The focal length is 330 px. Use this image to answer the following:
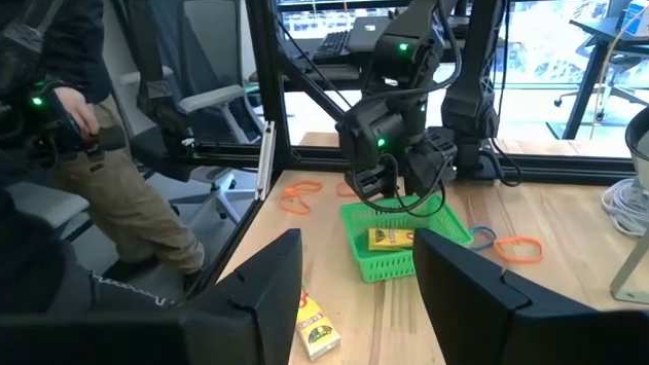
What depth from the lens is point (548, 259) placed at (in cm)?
45.0

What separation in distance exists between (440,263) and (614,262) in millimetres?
513

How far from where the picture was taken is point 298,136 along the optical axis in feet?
2.71

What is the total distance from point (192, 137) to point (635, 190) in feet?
2.72

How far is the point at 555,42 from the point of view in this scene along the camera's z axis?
2.75 m

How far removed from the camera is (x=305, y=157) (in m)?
0.72

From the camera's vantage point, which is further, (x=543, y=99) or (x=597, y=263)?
(x=543, y=99)

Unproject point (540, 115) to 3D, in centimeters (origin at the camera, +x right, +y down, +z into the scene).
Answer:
(178.3, -55.2, 268.3)

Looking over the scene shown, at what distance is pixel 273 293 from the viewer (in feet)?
0.22

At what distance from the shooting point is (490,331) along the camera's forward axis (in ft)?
0.21

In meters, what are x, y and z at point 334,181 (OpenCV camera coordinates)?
(0.021, -0.002, 0.655)

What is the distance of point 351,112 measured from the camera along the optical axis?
15.60 inches

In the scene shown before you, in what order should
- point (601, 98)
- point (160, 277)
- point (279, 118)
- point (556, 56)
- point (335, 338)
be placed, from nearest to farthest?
point (335, 338), point (279, 118), point (160, 277), point (601, 98), point (556, 56)

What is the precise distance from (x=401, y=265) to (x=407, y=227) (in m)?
0.10

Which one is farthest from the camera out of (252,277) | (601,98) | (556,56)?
(556,56)

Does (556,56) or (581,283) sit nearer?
(581,283)

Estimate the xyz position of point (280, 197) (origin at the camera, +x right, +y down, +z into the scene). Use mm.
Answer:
(-82, 29, 623)

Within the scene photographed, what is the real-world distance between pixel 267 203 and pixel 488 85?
428mm

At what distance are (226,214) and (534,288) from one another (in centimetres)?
177.5

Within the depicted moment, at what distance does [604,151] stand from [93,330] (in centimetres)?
85.4

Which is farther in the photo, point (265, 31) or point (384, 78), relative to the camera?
point (265, 31)

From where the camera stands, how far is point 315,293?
1.429 feet

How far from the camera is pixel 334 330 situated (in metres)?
0.37
